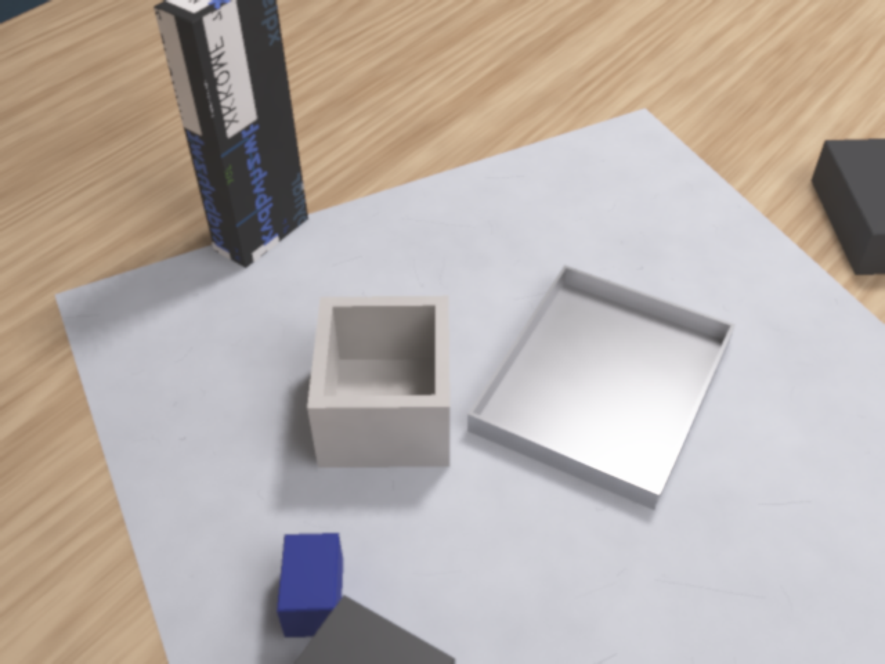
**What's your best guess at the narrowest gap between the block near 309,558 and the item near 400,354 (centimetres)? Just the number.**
6

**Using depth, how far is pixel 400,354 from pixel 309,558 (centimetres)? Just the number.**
15

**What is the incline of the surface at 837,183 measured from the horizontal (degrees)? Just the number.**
89

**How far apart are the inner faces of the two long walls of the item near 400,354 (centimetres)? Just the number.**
6

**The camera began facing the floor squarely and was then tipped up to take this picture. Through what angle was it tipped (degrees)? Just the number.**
43

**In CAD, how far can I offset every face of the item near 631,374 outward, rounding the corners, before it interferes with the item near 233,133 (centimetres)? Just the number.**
18

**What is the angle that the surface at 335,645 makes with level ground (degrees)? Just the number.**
0

